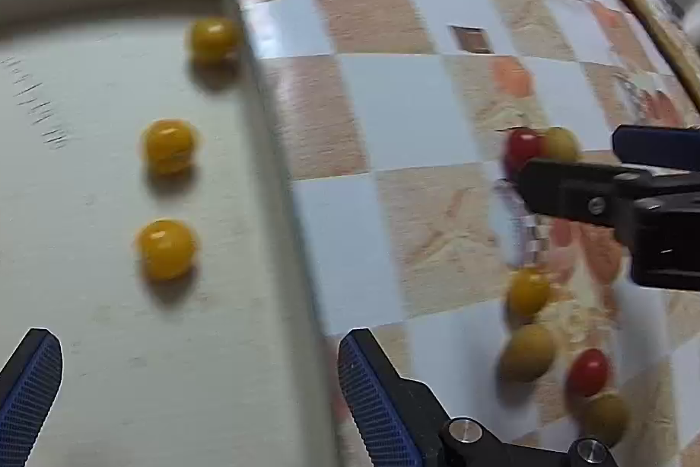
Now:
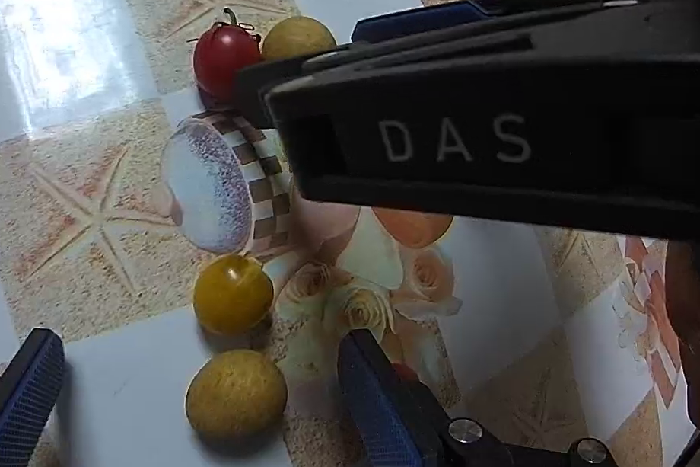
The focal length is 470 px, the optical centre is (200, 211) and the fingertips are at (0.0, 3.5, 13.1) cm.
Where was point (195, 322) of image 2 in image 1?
[502, 308]
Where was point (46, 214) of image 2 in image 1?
[423, 226]
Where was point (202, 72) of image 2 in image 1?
[509, 154]
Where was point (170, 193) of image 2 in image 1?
[491, 227]
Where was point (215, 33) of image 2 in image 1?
[518, 131]
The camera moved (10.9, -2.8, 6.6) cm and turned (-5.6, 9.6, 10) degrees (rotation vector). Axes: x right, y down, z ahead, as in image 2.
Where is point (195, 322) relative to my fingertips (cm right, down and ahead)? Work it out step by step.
Match in image 1: (502, 308)
Lens distortion: too large to triangulate
Depth by eye ≈ 13.3 cm
Right of the camera = (x - centre x) * depth / focal length = (195 - 200) * 13.3 / 470 = -0.1 cm
Down from the camera = (y - centre y) * depth / focal length = (322 - 211) * 13.3 / 470 = 3.1 cm
From the fingertips = (right, down, depth) - fingertips = (-0.1, 3.1, 13.3) - (0.0, 3.5, 13.1) = (-0.1, -0.4, 0.2) cm
Would closing now pinch that exact spot? yes
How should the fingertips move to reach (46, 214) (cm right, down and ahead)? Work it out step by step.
Match in image 1: (423, 226)
Lens distortion: too large to triangulate
Depth by eye ≈ 13.5 cm
Right of the camera ≈ -4.6 cm
Down from the camera ≈ 0.1 cm
From the fingertips = (right, down, depth) - fingertips = (-4.6, 0.1, 13.5) - (0.0, 3.5, 13.1) = (-4.6, -3.4, 0.4) cm
Would closing now pinch that exact spot? no
